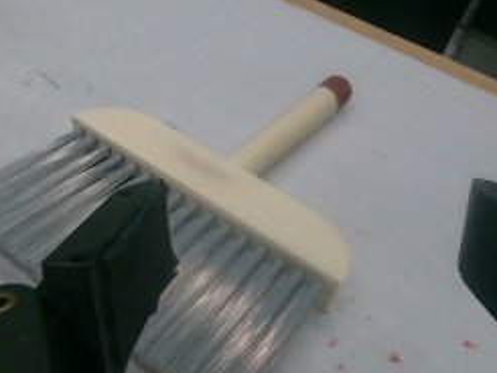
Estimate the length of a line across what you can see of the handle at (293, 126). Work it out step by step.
Actual size ≈ 2.0 cm
Edges: (283, 113), (303, 139)
Size in pixels = sqrt((303 - 283)^2 + (139 - 113)^2) = 33 px
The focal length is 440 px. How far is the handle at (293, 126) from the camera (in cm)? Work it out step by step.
Depth = focal length * actual size / size in pixels = 440 * 2.0 / 33 = 26.7 cm
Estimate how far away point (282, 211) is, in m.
0.210
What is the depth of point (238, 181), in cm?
21.7
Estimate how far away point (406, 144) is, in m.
0.315
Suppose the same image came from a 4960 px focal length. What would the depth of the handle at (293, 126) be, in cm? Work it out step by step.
Depth = focal length * actual size / size in pixels = 4960 * 2.0 / 33 = 300.6 cm
